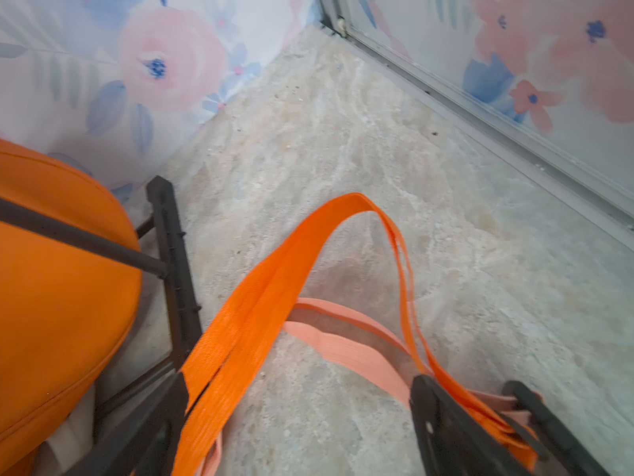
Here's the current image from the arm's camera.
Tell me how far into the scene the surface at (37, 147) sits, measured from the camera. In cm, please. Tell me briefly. It's 35.0 cm away.
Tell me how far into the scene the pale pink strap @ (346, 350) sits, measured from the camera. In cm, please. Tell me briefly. It's 20.6 cm away.
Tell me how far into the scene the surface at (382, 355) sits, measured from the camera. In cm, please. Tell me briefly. It's 19.4 cm away.
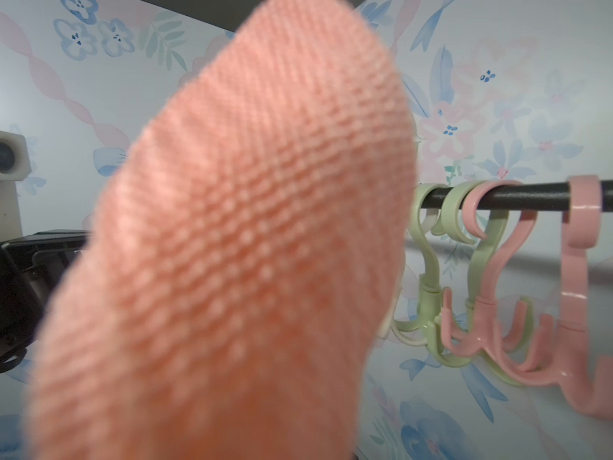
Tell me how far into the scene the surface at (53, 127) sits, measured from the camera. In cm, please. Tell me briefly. It's 42.2 cm away.
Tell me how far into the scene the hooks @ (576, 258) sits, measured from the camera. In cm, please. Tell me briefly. It's 15.9 cm away.
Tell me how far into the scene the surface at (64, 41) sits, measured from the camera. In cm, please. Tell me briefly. It's 41.7 cm away.
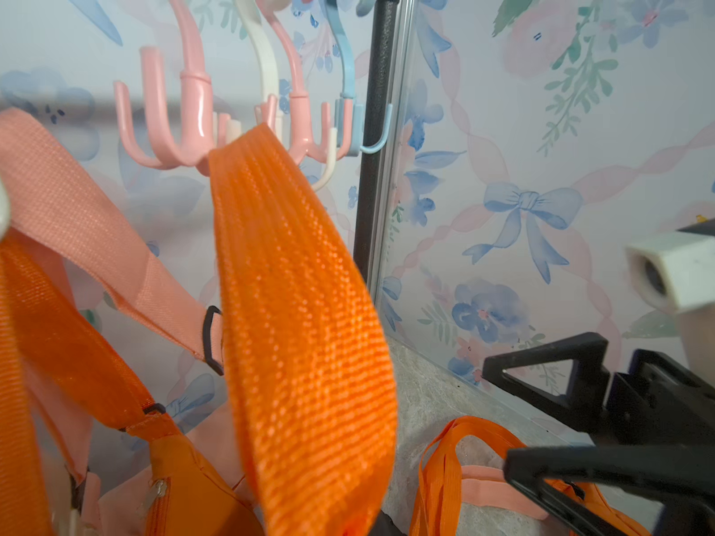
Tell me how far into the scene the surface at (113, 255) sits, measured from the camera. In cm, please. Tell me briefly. It's 13.3 cm away.
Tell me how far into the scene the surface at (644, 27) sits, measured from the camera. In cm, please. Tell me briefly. It's 39.2 cm away.
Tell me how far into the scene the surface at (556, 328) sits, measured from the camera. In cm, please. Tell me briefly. It's 57.1 cm away.
